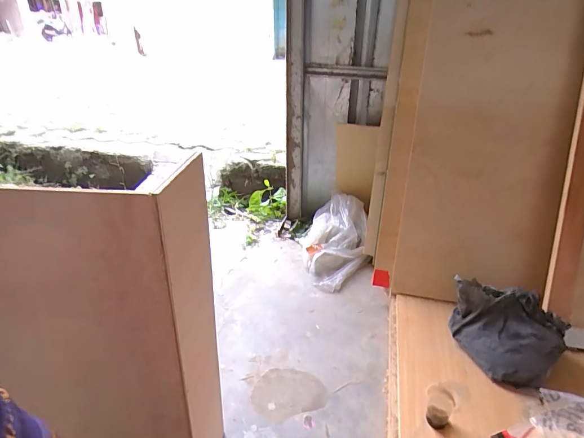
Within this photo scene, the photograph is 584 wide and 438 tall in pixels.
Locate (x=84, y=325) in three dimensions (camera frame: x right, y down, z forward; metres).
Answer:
(-0.293, 0.150, 0.511)

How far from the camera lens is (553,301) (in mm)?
1074

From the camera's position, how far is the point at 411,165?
1.225 meters

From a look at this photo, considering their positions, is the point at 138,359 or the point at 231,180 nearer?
the point at 138,359

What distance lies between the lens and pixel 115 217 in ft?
1.415

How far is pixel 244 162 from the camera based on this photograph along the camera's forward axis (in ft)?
7.696

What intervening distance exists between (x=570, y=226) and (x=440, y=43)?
69.7 cm

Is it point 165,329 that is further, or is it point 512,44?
point 512,44

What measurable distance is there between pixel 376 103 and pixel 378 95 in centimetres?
4.3

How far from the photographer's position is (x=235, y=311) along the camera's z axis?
1.270m

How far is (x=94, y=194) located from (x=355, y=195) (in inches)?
54.34

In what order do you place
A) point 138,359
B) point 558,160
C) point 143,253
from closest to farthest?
1. point 143,253
2. point 138,359
3. point 558,160

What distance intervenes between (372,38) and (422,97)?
57.2cm

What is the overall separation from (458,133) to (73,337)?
120.1 centimetres

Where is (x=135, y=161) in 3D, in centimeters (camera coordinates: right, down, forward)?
(-103.7, -38.3, 240.4)

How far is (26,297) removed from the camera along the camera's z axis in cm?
50.5

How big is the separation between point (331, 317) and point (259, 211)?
0.877 m

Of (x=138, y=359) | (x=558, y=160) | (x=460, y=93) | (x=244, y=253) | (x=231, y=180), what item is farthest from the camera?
(x=231, y=180)

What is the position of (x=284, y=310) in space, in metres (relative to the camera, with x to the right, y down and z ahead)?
(-0.027, 0.325, 1.288)

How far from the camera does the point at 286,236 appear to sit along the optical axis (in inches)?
70.28

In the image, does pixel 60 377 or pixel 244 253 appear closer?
pixel 60 377

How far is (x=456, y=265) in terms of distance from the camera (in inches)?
47.53

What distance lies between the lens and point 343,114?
1763 mm
